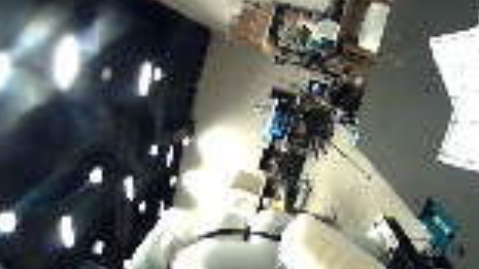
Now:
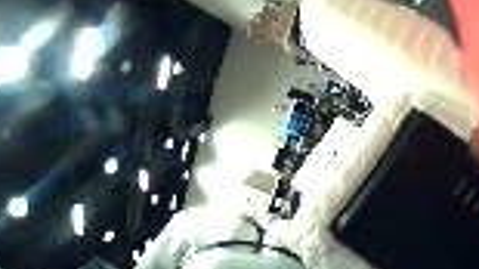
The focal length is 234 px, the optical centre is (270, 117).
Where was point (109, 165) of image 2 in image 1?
[94, 175]
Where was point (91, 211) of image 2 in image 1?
[79, 222]
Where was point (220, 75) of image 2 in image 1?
[201, 79]
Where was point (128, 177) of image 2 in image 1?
[115, 185]
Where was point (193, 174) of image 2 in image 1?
[179, 179]
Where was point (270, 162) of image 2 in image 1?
[255, 163]
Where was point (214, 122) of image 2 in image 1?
[197, 125]
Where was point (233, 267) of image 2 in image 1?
[224, 255]
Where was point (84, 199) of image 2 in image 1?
[74, 208]
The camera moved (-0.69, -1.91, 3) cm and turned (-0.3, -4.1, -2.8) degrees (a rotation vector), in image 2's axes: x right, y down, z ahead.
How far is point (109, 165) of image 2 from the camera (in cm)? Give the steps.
Match in image 1: (94, 175)
Lens distortion: too large to triangulate
Depth ≈ 368.9 cm
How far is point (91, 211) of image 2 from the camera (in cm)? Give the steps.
Match in image 1: (79, 222)
Lens distortion: too large to triangulate
Depth ≈ 360.9 cm
